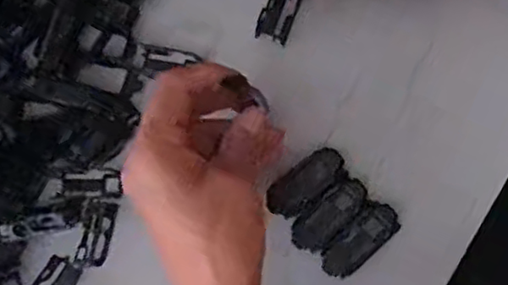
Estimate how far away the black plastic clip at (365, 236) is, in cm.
36.5
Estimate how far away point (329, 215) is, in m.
0.361
